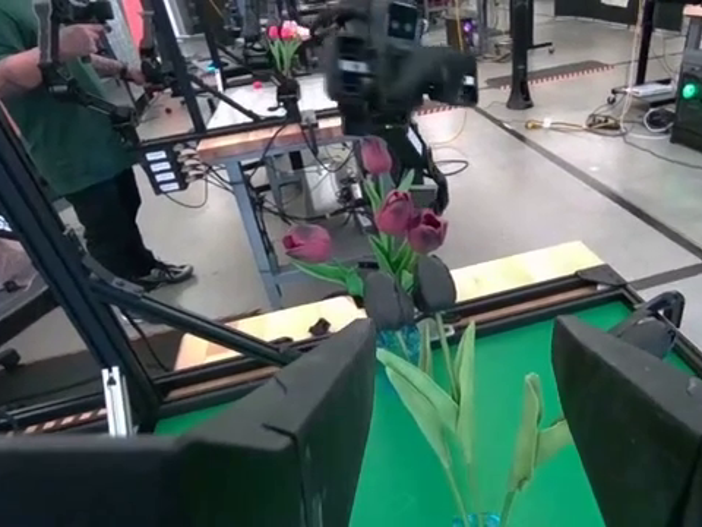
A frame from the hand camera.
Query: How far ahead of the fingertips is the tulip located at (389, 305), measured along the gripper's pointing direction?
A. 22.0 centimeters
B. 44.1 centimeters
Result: A
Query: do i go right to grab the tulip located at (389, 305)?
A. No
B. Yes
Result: A
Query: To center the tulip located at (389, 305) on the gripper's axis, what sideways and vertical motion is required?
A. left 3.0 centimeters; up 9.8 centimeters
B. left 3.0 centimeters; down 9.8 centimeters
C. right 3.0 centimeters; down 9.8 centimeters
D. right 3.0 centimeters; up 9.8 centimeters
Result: B
